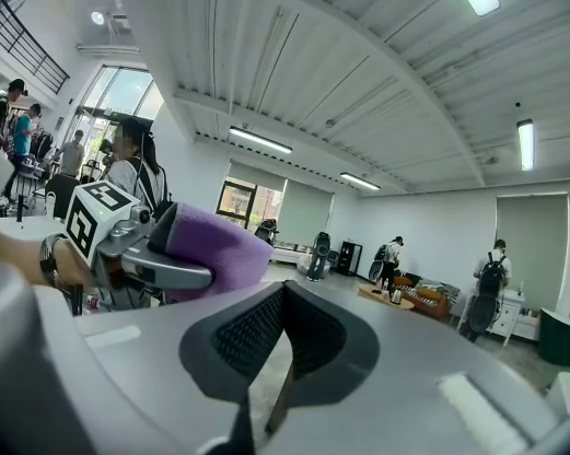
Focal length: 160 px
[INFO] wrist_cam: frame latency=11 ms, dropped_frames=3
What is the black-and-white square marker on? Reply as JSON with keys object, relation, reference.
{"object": "black-and-white square marker", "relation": "on", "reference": "white cube-shaped part of the hand-held device"}
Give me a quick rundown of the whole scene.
It's a wide-angle view of a bright, white-walled room with a high ribbed ceiling and strip lights, with dark gripper jaws in the foreground. On the left, a hand-held device with a black-and-white marker is next to something purple. Several people are standing around the room, some wearing backpack-like gear, with furniture along the far wall.
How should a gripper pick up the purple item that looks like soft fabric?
Gentle, wide pinch; it looks soft.
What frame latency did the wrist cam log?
11 ms
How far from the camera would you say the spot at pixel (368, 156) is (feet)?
9.8
